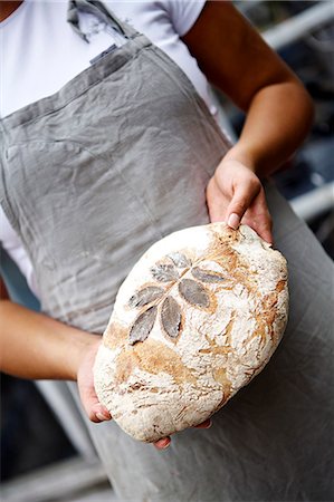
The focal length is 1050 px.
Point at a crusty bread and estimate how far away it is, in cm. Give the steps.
Location: (190, 328)
Endpoints: (118, 424), (257, 237)
Apparent span = sqrt((257 - 118)**2 + (424 - 237)**2) = 233 px
Physical span ~ 26.0 cm
Depth = focal length * physical span / apparent span = 1050 * 26.0 / 233 = 117.2 cm
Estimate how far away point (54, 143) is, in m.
1.25
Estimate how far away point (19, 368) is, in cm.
136.3
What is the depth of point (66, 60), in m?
1.26
